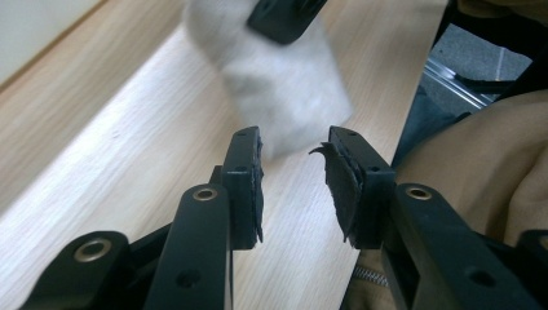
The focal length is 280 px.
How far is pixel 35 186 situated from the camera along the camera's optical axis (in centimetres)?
13.7

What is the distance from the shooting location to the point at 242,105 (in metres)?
0.124

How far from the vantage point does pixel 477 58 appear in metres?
1.321

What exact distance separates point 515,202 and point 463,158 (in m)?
0.041

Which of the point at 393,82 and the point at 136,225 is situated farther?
the point at 393,82

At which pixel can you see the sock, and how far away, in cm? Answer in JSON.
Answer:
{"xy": [278, 83], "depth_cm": 11.7}

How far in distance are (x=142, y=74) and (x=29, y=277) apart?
0.117 metres

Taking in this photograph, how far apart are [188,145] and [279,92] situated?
0.233 ft

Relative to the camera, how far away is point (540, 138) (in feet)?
0.648

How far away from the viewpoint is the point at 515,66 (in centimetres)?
136.7

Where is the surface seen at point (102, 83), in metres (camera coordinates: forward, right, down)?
(0.161, -0.099, -0.042)

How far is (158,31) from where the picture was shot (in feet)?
0.593

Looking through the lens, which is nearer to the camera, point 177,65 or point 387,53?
point 177,65

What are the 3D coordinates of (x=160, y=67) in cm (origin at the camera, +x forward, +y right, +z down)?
(17.3, -7.0, -5.4)

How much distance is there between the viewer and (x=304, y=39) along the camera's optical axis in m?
0.123

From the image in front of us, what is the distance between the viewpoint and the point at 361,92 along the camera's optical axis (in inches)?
8.07

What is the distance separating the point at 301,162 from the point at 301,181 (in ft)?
0.041

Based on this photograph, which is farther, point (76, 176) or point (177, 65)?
point (177, 65)
